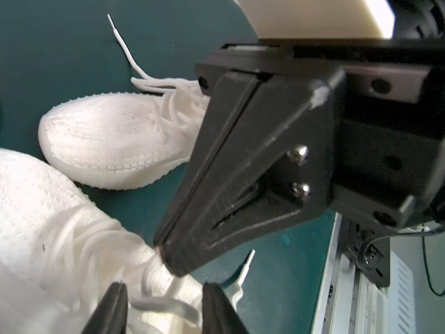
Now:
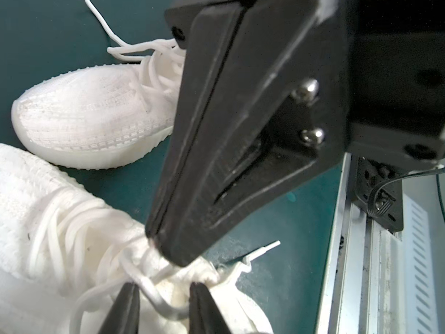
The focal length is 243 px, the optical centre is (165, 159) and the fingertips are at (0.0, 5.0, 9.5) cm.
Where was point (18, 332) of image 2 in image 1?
out of view
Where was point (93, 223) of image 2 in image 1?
[108, 243]
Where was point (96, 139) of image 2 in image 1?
[114, 162]
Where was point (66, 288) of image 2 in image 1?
[76, 303]
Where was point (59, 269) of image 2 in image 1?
[71, 283]
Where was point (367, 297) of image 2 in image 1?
out of view
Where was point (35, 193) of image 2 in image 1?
[55, 207]
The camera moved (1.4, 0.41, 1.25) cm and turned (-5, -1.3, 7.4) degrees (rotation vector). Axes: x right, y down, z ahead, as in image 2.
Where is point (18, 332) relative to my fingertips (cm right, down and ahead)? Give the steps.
In image 1: out of view, so can't triangulate
Depth ≈ 12.0 cm
Right of the camera ≈ -7.3 cm
Down from the camera ≈ 8.0 cm
From the fingertips = (right, down, depth) - fingertips = (-7.3, 8.0, 12.0) - (0.0, 5.0, 9.5) = (-7.3, 3.0, 2.5) cm
If I closed now, would that point be between the fingertips? no
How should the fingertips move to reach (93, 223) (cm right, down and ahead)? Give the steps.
In image 1: (108, 243)
Lens distortion: small
With the camera's turn undone = (108, 243) rotated by (5, 1.3, -7.4) degrees = (125, 226)
Shift in x = 125 - 93 = 32 px
Pixels from centre = 125 - 165 = -40 px
Depth = (focal length * move right - pixels from centre * move ahead) / shift = (243 * 1.4 - (-40) * 1.25) / 32 = (340.2 - (-50)) / 32 = 390.2 / 32 = 12.2 cm
Right of the camera ≈ -3.6 cm
Down from the camera ≈ 3.0 cm
From the fingertips = (right, down, depth) - fingertips = (-3.6, 3.0, 12.2) - (0.0, 5.0, 9.5) = (-3.6, -2.0, 2.7) cm
If I closed now, would that point be between the fingertips? no
